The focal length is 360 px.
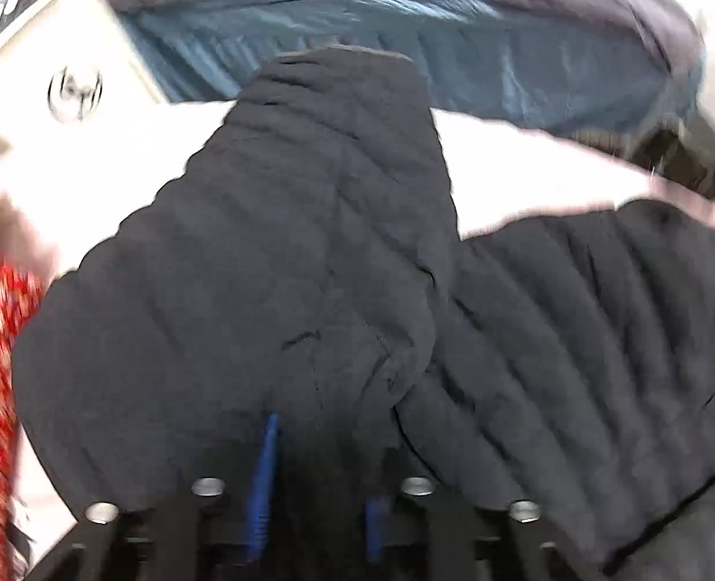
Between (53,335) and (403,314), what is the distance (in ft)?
0.51

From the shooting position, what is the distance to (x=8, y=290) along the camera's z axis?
0.14m

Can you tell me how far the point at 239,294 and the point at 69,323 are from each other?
84mm

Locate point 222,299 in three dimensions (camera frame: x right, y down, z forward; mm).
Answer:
(-52, 3, 131)

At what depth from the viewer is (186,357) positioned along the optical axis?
0.398ft

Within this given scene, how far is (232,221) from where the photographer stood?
0.469 ft

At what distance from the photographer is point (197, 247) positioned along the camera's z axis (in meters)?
0.14

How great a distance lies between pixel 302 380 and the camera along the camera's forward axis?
0.12 m

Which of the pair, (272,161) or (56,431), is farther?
(272,161)

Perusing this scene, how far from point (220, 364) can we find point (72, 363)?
0.07m

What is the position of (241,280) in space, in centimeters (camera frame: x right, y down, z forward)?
(-4.5, -0.4, 13.4)

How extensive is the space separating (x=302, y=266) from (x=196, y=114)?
228 mm

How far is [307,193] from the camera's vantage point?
0.487 feet

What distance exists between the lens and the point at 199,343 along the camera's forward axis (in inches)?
4.87

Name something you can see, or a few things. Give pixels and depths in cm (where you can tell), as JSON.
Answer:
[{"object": "blue-grey quilt", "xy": [432, 22]}, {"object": "sleeve", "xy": [315, 197], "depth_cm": 14.8}]

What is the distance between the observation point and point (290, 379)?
0.402 ft
